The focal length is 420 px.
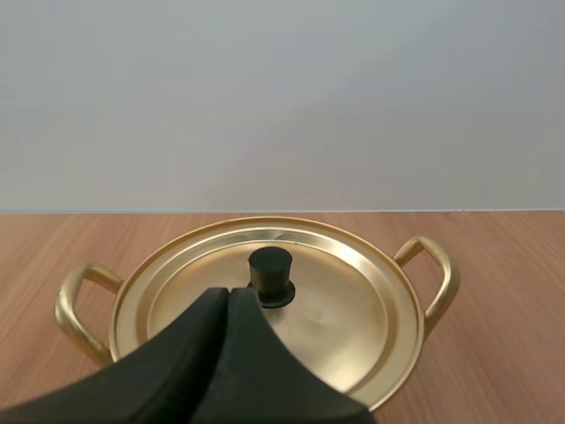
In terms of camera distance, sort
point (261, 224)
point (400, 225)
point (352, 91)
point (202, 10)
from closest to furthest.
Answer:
point (261, 224)
point (202, 10)
point (352, 91)
point (400, 225)

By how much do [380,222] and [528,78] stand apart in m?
0.191

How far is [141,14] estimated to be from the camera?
1.097 ft

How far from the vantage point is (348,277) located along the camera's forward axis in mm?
242

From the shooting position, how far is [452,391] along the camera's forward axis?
0.262 metres

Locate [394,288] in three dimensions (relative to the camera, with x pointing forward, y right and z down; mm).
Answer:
(229, 61, 42)

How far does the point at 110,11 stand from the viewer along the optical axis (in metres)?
0.332

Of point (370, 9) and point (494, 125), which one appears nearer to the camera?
point (370, 9)

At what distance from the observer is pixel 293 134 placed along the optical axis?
0.399 m

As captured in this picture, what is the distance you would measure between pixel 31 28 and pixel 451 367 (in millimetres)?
418

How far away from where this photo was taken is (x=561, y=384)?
26.7 cm

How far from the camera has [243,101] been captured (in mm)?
379

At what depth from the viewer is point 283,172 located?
42.2 cm

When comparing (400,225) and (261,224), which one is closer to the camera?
(261,224)

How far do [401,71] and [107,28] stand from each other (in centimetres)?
25.8

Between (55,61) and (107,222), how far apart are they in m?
0.162

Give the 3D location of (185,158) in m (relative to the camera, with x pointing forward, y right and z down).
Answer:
(0.409, -0.097, -0.053)

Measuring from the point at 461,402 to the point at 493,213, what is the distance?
256 millimetres

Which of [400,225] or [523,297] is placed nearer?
[523,297]

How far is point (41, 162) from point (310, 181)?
0.271 m

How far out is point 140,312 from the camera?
218 millimetres

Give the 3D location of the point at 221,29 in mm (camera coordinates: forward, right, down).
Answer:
(344, -52, -155)

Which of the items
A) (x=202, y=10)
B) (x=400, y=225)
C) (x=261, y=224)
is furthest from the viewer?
(x=400, y=225)
